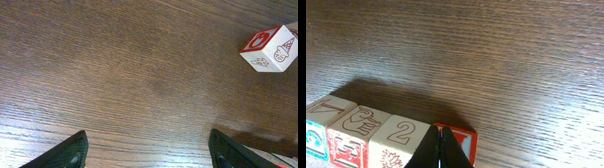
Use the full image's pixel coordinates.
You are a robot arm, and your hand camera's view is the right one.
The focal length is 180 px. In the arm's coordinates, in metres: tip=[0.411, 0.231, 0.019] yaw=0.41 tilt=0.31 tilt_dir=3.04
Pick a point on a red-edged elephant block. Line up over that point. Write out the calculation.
Red-edged elephant block: pixel (353, 135)
Spot straight below the gripper: (449, 111)
Error right in the picture ≈ -0.052 m
Error up in the picture ≈ -0.008 m
Picture right, in the arm's axes = (cos(yaw), sin(yaw)) = (cos(0.41), sin(0.41)) = (0.917, 0.399)
Picture up, in the arm's axes = (-sin(yaw), cos(yaw)) = (-0.399, 0.917)
Move = error right × picture right + error up × picture up = -0.052 × (0.917, 0.399) + (-0.008) × (-0.399, 0.917) = (-0.044, -0.028) m
New position = tip + move = (0.411, 0.231) + (-0.044, -0.028) = (0.367, 0.203) m
Distance to move = √((-0.044)² + (-0.028)²) = 0.052 m
Lined up before the move (within 0.02 m)? 0.052 ≥ 0.02, so no
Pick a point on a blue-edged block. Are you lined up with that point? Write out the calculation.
Blue-edged block: pixel (308, 132)
Spot straight below the gripper: (449, 111)
Error right in the picture ≈ -0.086 m
Error up in the picture ≈ -0.014 m
Picture right, in the arm's axes = (cos(yaw), sin(yaw)) = (cos(0.41), sin(0.41)) = (0.917, 0.399)
Picture up, in the arm's axes = (-sin(yaw), cos(yaw)) = (-0.399, 0.917)
Move = error right × picture right + error up × picture up = -0.086 × (0.917, 0.399) + (-0.014) × (-0.399, 0.917) = (-0.073, -0.047) m
New position = tip + move = (0.411, 0.231) + (-0.073, -0.047) = (0.338, 0.184) m
Distance to move = √((-0.073)² + (-0.047)²) = 0.087 m
Lined up (within 0.02 m)? 0.087 ≥ 0.02, so no
